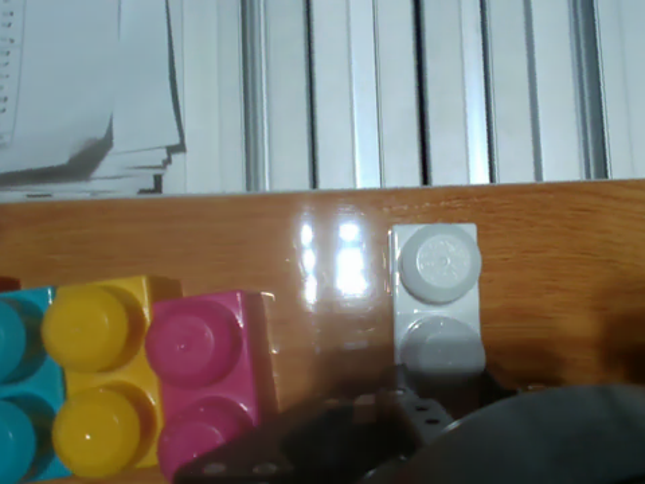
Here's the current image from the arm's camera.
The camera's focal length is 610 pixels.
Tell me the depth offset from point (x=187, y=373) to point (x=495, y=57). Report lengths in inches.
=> 2.7
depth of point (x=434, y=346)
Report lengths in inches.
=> 7.5
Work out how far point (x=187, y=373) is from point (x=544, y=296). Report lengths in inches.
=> 5.5
